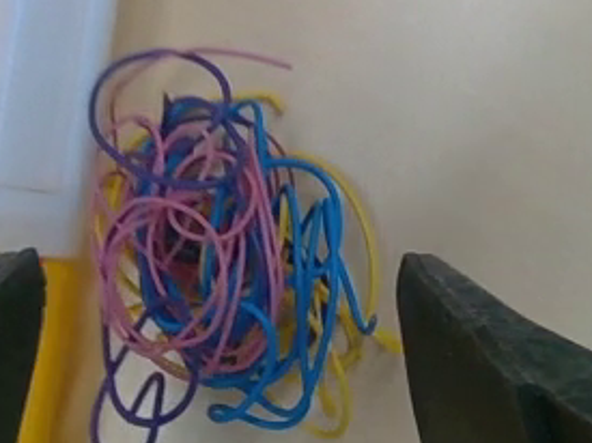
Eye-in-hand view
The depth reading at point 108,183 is 218 mm.
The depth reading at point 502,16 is 221 mm.
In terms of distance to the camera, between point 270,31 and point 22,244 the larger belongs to point 270,31.
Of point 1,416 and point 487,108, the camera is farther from point 487,108.
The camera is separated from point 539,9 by 220 mm.
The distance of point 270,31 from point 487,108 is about 61 mm.
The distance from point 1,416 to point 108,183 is 101 mm.
